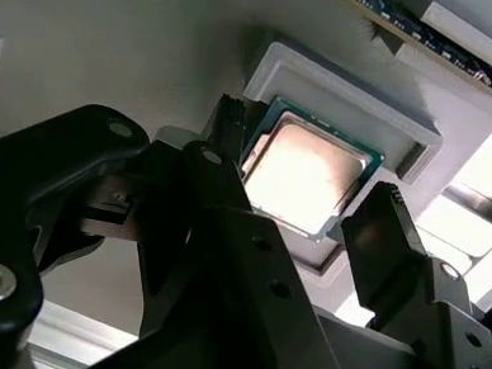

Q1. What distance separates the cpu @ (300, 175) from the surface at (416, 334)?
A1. 6.3 cm

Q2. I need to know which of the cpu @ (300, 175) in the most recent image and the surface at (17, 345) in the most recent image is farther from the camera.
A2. The cpu @ (300, 175) in the most recent image

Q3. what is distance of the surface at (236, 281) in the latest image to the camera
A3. 7.8 cm

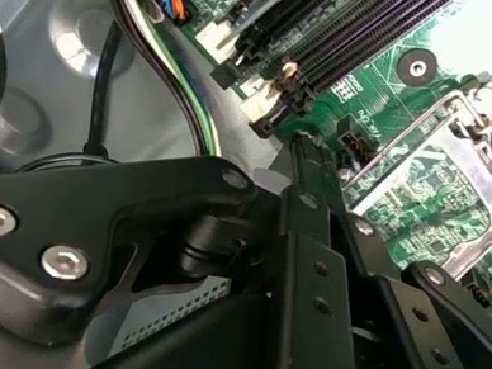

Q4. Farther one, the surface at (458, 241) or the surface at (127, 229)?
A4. The surface at (458, 241)

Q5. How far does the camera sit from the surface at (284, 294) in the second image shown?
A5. 8.3 cm

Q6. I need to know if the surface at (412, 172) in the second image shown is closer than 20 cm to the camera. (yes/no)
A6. Yes

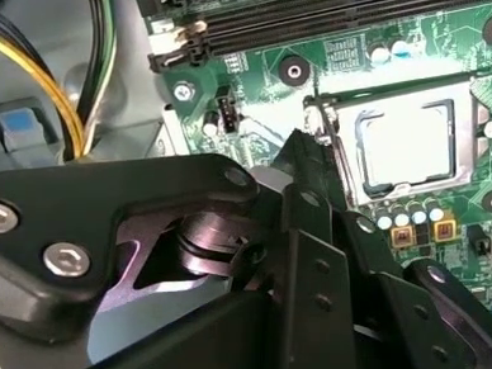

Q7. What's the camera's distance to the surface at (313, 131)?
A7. 20.1 cm

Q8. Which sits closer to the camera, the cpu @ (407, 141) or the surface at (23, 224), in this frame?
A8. The surface at (23, 224)

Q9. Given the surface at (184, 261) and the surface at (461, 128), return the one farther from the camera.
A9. The surface at (461, 128)

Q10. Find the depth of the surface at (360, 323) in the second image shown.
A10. 10.0 cm

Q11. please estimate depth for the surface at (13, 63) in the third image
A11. 21.0 cm

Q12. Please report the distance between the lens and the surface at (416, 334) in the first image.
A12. 9.8 cm

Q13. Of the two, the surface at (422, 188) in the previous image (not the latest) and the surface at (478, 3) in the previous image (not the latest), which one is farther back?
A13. The surface at (422, 188) in the previous image (not the latest)

